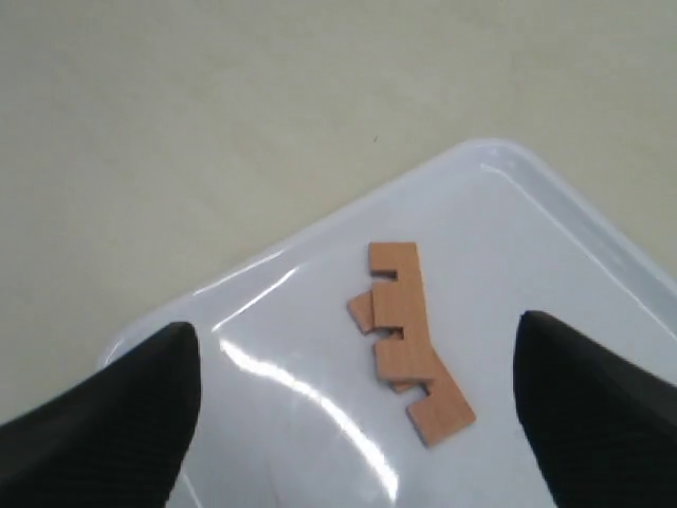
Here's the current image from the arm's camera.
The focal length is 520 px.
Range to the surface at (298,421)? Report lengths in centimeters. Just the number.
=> 23.2
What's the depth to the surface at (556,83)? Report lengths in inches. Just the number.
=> 13.6
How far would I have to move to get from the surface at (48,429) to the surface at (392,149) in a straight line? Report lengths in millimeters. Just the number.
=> 265
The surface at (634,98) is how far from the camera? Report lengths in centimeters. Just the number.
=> 33.8
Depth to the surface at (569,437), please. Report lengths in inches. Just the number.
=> 3.4
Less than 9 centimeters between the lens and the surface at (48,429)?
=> Yes
